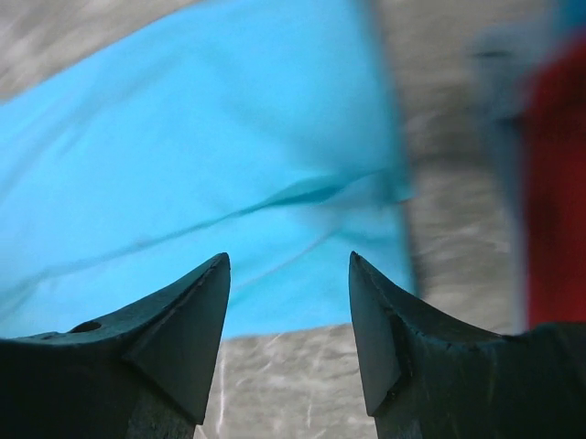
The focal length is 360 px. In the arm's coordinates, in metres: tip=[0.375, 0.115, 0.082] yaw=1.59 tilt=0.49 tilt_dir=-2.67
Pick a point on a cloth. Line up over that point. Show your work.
Cloth: at (233, 128)
Spot straight below the gripper: (318, 202)
Gap right in the picture ≈ -0.049 m
Gap up in the picture ≈ 0.041 m
Picture right, in the arm's axes = (cos(yaw), sin(yaw)) = (cos(1.59), sin(1.59)) = (-0.019, 1.000)
Picture up, in the arm's axes = (-sin(yaw), cos(yaw)) = (-1.000, -0.019)
Move = gap right × picture right + gap up × picture up = -0.049 × (-0.019, 1.000) + 0.041 × (-1.000, -0.019) = (-0.040, -0.050) m
New position = tip + move = (0.375, 0.115) + (-0.040, -0.050) = (0.335, 0.065) m
Distance to move = √((-0.040)² + (-0.050)²) = 0.064 m
Already lined up (within 0.02 m)? 0.064 ≥ 0.02, so no
